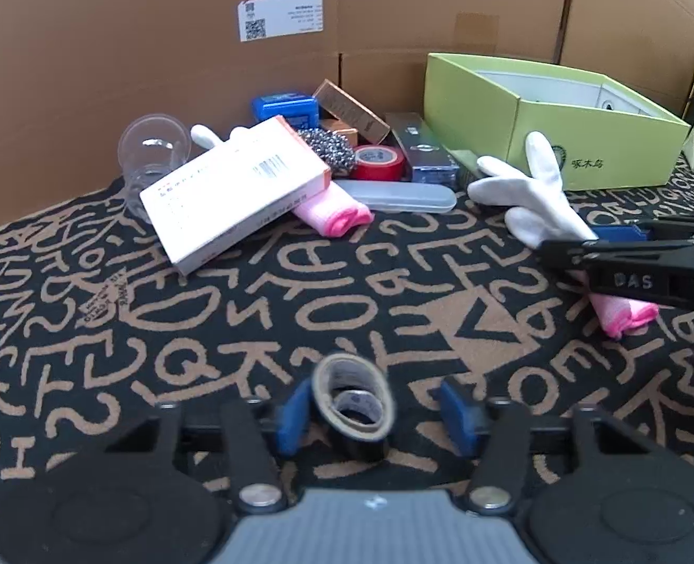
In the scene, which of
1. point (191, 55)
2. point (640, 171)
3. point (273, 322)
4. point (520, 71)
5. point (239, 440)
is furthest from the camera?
point (520, 71)

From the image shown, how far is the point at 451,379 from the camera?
0.461 ft

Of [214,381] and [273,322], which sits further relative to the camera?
[273,322]

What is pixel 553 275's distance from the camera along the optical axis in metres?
0.230

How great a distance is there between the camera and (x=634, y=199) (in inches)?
12.67

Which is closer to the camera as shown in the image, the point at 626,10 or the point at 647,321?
the point at 647,321

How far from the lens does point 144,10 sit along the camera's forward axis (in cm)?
24.4

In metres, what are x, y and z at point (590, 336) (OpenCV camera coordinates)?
(0.138, 0.031, 0.191)

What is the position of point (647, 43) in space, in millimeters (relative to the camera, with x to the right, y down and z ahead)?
(539, -447, 455)

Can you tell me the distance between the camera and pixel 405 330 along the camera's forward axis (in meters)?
0.198

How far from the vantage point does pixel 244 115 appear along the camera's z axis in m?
0.352

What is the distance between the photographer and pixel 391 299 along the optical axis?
0.214 meters

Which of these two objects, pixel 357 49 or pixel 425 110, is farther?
pixel 425 110

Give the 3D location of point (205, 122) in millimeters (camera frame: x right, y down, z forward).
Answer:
(-139, -154, 340)

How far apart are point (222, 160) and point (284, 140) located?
0.044m

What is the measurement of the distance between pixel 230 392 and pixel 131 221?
0.185 m

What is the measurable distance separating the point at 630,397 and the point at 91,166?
0.461 m

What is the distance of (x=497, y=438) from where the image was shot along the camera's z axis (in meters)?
0.078

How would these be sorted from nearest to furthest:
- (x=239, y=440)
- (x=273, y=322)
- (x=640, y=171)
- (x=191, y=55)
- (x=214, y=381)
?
(x=239, y=440) → (x=214, y=381) → (x=273, y=322) → (x=191, y=55) → (x=640, y=171)

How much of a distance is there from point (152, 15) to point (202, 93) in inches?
3.77

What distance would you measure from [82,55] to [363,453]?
0.375 m

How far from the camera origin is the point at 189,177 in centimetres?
23.8

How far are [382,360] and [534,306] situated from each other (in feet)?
0.327
